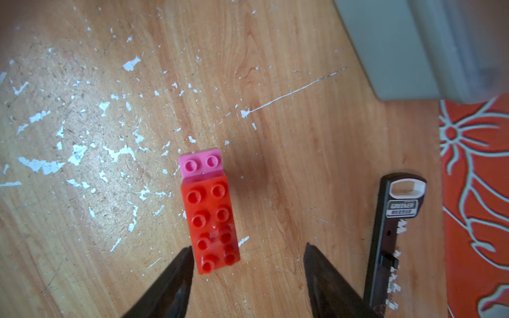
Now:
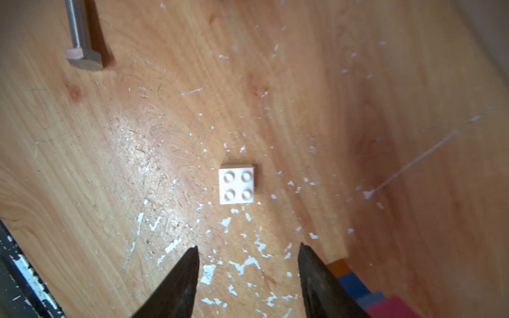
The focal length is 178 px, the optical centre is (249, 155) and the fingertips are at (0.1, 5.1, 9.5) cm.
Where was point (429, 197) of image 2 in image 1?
[295, 129]
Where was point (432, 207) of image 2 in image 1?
[296, 138]
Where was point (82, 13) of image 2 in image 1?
out of view
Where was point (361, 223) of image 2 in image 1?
[237, 138]
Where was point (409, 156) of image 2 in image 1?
[281, 90]
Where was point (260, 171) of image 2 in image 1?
[146, 65]
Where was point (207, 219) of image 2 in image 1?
[83, 98]
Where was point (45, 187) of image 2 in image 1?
out of view
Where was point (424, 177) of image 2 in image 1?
[292, 111]
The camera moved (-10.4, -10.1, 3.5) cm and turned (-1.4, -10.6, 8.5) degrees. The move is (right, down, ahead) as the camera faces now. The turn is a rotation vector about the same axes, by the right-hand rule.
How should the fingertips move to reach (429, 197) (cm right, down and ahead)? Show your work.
In image 1: (295, 129)
Lens distortion: small
Corrected for the turn = (295, 129) rotated by (1.4, 10.6, -8.5) degrees = (327, 113)
Parallax in x = 327 - 429 = -102 px
Pixels from centre = 327 - 249 = 78 px
Depth = (focal length * move right - pixels from centre * move ahead) / parallax = (178 * (-10.4) - 78 * 3.5) / (-102) = (-1851.2 - 273) / (-102) = -2124.2 / (-102) = 20.8 cm
Right of the camera ≈ 21.1 cm
Down from the camera ≈ 4.7 cm
Offset = (right, down, depth) - fingertips = (21.1, 4.7, 20.8) - (0.1, 5.1, 9.5) = (21.0, -0.4, 11.3) cm
Would the fingertips close on that exact spot? no
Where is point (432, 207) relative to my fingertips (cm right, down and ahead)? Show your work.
In image 1: (296, 138)
Lens distortion: small
Corrected for the turn = (296, 138) rotated by (1.4, 10.6, -8.5) degrees = (330, 122)
Parallax in x = 330 - 432 = -102 px
Pixels from centre = 330 - 249 = 81 px
Depth = (focal length * move right - pixels from centre * move ahead) / parallax = (178 * (-10.4) - 81 * 3.5) / (-102) = (-1851.2 - 283.5) / (-102) = -2134.7 / (-102) = 20.9 cm
Right of the camera ≈ 21.6 cm
Down from the camera ≈ 5.8 cm
Offset = (right, down, depth) - fingertips = (21.6, 5.8, 20.9) - (0.1, 5.1, 9.5) = (21.5, 0.7, 11.4) cm
Would the fingertips close on that exact spot? no
